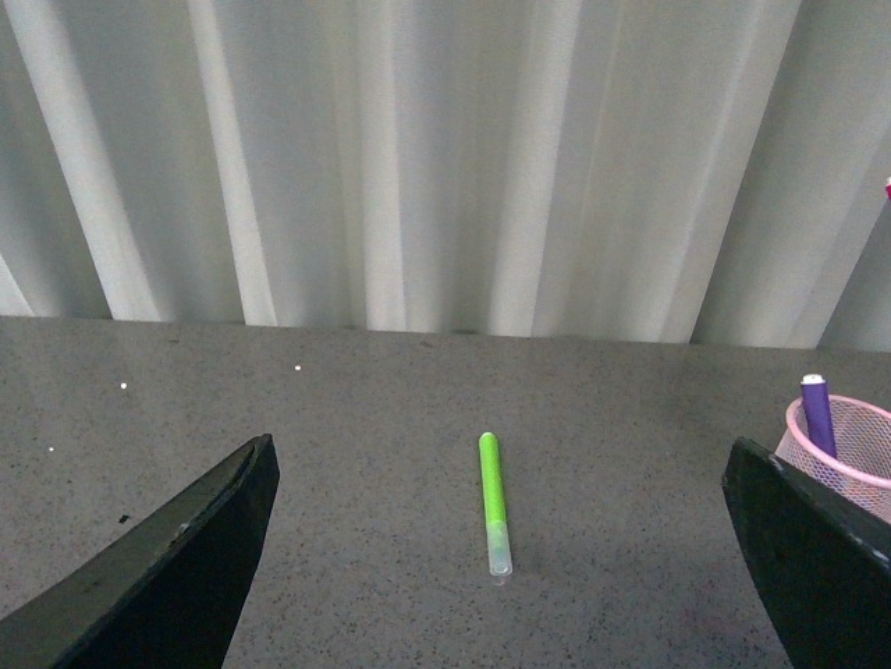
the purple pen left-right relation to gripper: Right
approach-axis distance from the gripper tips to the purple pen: 25 cm
